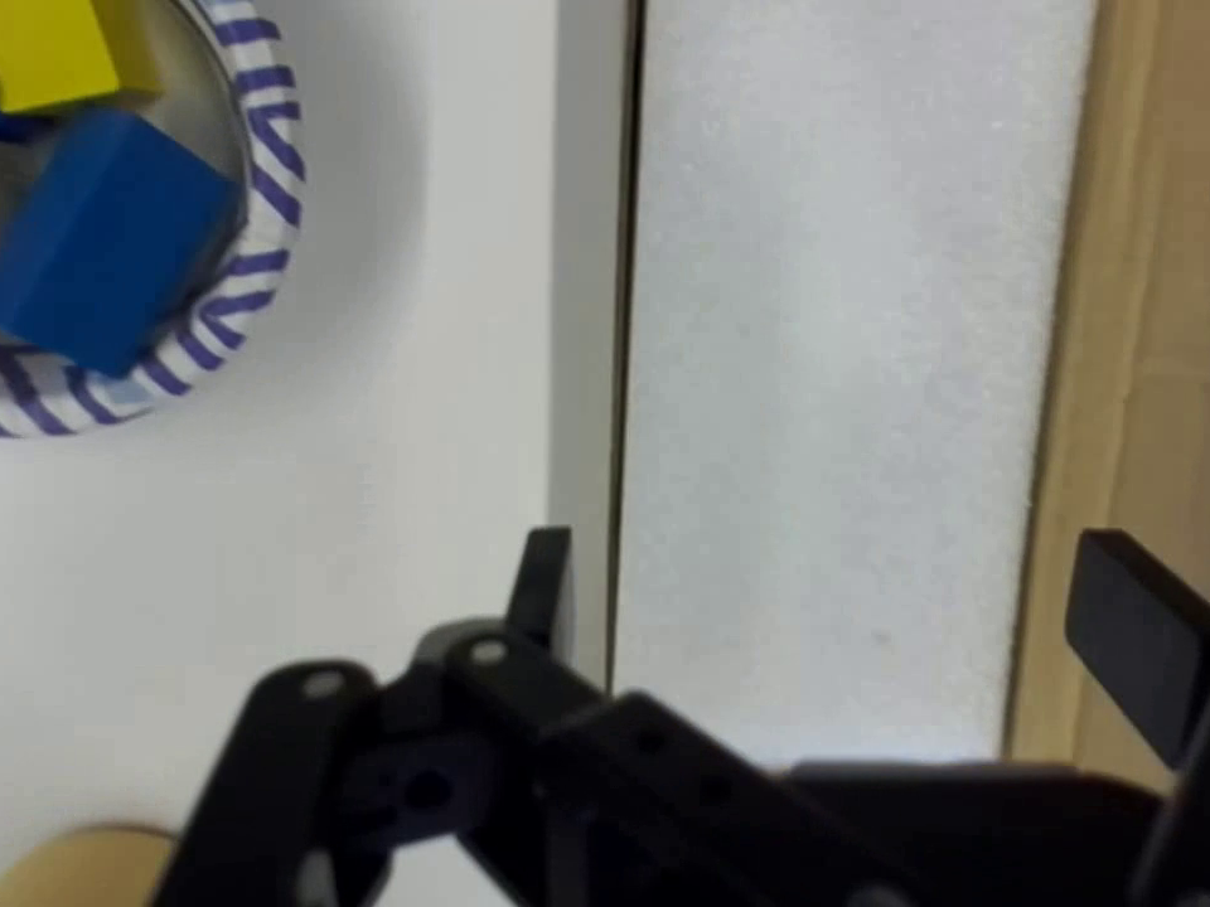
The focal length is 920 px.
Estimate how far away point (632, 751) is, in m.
0.090
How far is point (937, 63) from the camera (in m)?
0.274
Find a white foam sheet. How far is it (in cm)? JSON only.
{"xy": [860, 140], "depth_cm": 27.8}
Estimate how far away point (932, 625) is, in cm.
31.7
